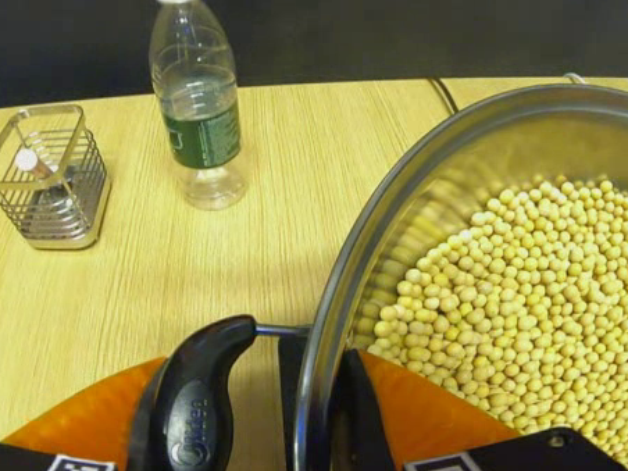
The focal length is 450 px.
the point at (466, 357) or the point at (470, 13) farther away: The point at (470, 13).
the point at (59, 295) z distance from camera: 359mm.
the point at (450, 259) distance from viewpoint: 211mm.
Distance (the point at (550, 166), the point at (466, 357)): 123mm.
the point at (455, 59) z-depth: 640mm.
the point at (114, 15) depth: 507mm.
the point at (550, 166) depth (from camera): 219mm.
